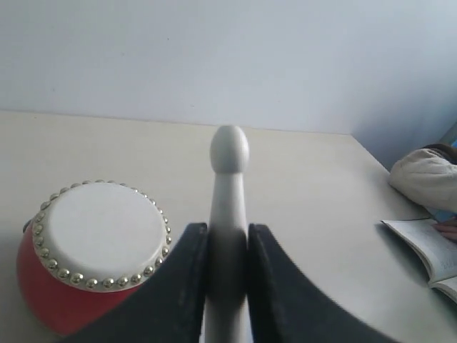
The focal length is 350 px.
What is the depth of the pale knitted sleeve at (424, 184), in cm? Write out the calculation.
Real size: about 12.4 cm
Edge pixels: (421, 204), (431, 150)
Apparent size = sqrt((431 - 421)^2 + (204 - 150)^2) = 55 px
Depth = focal length * real size / apparent size = 350 * 12.4 / 55 = 78.9 cm
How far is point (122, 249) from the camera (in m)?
0.306
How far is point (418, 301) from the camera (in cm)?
57.0
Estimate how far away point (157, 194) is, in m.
0.528
